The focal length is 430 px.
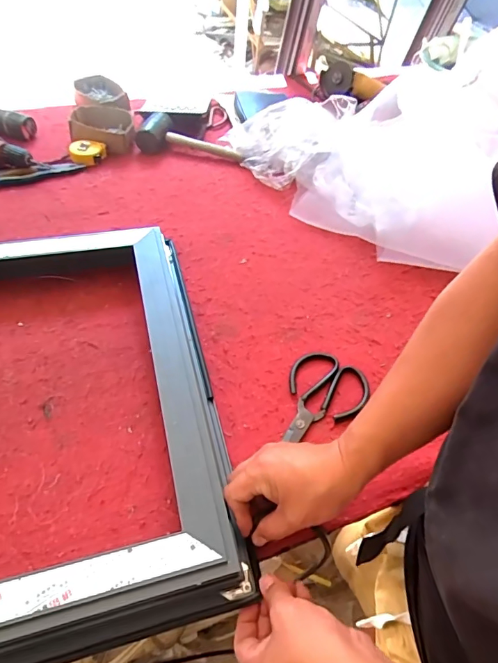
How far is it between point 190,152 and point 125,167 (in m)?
0.161

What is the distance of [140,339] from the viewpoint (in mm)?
653

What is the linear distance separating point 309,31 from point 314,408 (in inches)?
48.18

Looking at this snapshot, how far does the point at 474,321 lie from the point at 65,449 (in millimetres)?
481

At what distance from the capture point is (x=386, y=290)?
76.3 cm

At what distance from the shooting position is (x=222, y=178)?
953 millimetres

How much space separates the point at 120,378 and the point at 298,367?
25.6 centimetres

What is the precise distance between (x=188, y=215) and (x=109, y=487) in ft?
1.794

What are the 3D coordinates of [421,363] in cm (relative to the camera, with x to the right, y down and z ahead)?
(16.0, 3.0, 40.1)

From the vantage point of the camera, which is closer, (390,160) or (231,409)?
(231,409)

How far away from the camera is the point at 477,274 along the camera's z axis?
372 millimetres

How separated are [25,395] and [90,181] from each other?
20.72 inches

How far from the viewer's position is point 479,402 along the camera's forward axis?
0.304 m

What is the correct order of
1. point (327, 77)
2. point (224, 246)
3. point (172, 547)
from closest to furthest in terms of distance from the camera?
point (172, 547) → point (224, 246) → point (327, 77)

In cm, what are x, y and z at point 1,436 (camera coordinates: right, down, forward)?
(-31.1, 13.2, 54.3)

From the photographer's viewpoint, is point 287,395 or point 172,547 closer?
point 172,547

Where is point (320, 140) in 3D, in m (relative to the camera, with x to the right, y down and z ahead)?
(0.152, -0.403, 0.912)

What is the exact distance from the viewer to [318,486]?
41.7 cm

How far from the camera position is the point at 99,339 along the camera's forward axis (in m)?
0.651

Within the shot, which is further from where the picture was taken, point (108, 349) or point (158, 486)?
point (108, 349)

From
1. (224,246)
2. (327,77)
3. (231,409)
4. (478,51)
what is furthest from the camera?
(327,77)

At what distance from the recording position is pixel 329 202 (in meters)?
0.869

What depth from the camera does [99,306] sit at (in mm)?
688
